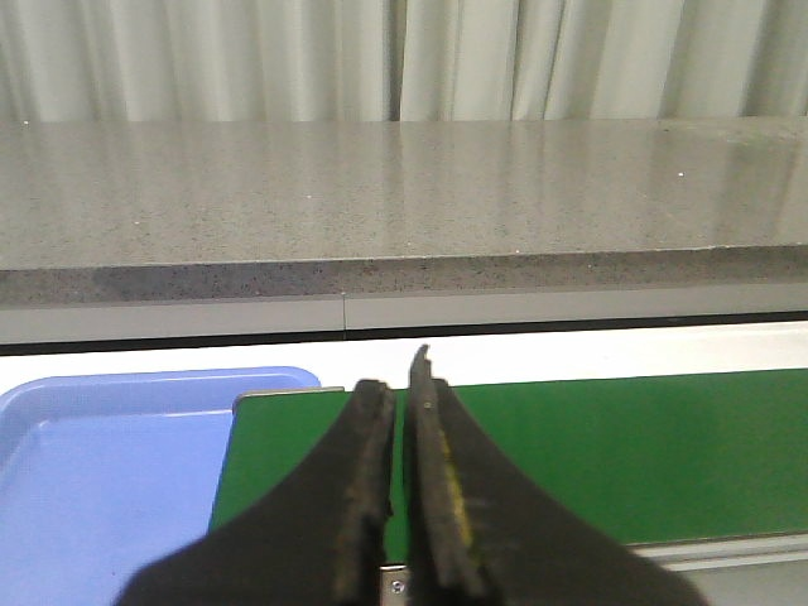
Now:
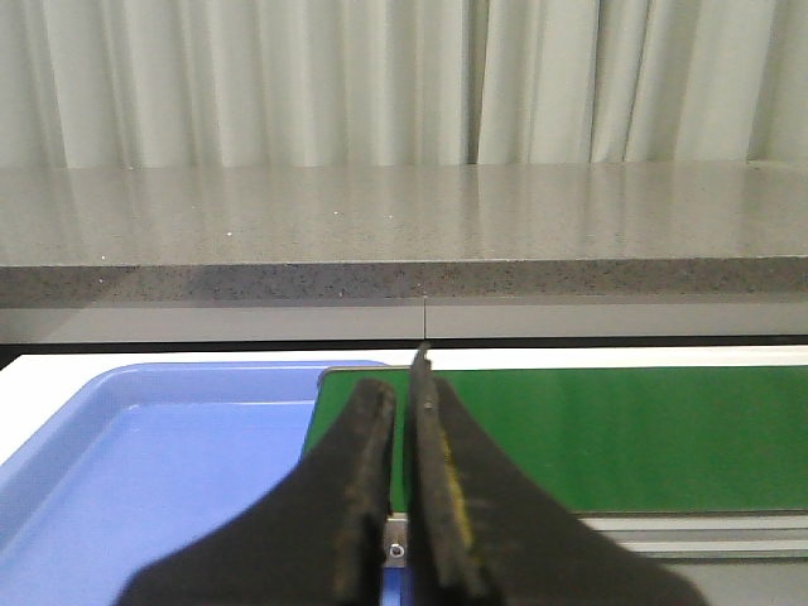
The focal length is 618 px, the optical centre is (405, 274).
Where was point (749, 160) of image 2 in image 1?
[660, 119]
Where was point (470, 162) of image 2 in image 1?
[392, 117]
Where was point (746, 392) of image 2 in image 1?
[633, 407]
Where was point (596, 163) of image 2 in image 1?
[517, 121]
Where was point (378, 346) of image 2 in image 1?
[298, 339]
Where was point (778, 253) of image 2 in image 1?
[674, 245]
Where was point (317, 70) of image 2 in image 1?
[228, 20]
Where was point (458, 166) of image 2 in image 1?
[381, 123]
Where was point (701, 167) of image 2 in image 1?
[615, 129]
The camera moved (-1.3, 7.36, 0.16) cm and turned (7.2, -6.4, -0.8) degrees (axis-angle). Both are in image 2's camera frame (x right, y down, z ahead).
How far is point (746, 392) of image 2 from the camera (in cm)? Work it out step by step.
Same point in image 1: (633, 407)
Lens distortion: small
Without the rotation = (633, 407) rotated by (-7.2, 6.4, 0.8) degrees = (723, 504)
Disparity in y = 504 - 392 = 112 px
Pixels from centre = 504 - 274 = 230 px
Depth = (focal length * move down - pixels from centre * move ahead) / disparity = (618 * 7.36 - 230 * 0.16) / 112 = (4548.48 - 36.8) / 112 = 4511.68 / 112 = 40.3 cm
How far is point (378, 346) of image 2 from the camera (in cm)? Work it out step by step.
Same point in image 1: (298, 339)
Lens distortion: small
Without the rotation = (298, 339) rotated by (-7.2, 6.4, 0.8) degrees = (365, 417)
Disparity in y = 417 - 346 = 71 px
Pixels from centre = 417 - 274 = 143 px
Depth = (focal length * move down - pixels from centre * move ahead) / disparity = (618 * 7.36 - 143 * 0.16) / 71 = (4548.48 - 22.88) / 71 = 4525.6 / 71 = 63.7 cm
